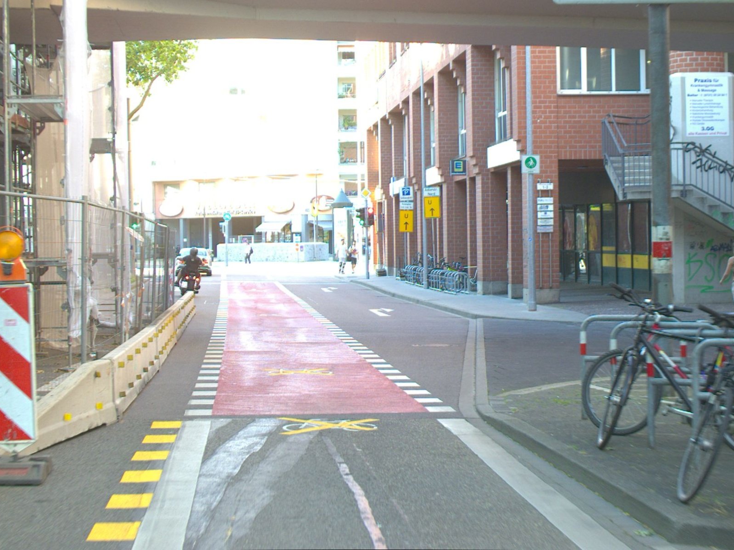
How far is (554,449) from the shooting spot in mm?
11680

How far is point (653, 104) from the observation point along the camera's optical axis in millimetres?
39673

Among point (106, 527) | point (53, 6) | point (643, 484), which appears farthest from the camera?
point (53, 6)

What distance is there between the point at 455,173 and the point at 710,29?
30.0 metres

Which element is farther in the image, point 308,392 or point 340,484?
point 308,392

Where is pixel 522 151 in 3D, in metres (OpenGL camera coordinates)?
(4.24, 3.35, -42.90)

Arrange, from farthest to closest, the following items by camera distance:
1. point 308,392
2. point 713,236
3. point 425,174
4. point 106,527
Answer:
point 425,174 > point 713,236 > point 308,392 > point 106,527

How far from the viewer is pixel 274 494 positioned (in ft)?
33.0

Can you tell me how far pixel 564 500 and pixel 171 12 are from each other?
1514cm

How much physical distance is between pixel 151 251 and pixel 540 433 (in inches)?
353

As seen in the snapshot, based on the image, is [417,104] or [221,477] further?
[417,104]

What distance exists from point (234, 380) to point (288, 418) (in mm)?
4111

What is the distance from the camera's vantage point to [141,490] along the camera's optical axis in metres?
10.2

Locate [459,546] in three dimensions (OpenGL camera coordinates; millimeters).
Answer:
(493, -1427, -8328)

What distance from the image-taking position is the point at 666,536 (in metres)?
8.47

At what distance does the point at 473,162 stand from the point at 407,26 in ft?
89.2

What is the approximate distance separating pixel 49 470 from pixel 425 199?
54958 millimetres

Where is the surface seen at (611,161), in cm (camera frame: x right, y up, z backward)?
(617, 286, -3963)

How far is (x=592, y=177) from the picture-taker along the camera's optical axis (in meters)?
47.7

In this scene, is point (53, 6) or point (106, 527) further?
point (53, 6)

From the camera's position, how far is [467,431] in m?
13.5

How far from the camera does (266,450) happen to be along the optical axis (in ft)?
39.6

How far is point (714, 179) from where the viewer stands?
35896 millimetres
